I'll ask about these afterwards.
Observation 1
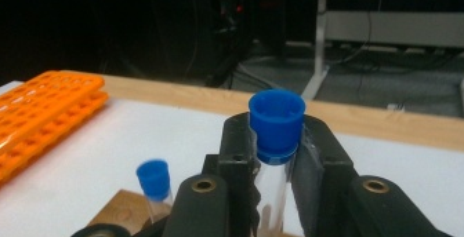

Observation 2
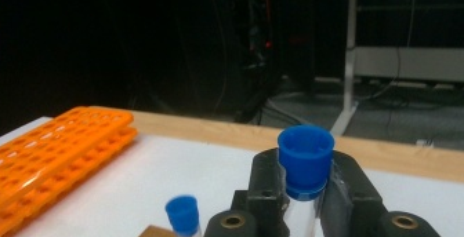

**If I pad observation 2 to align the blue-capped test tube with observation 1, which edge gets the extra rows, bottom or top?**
Bottom.

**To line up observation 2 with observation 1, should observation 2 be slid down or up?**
Up.

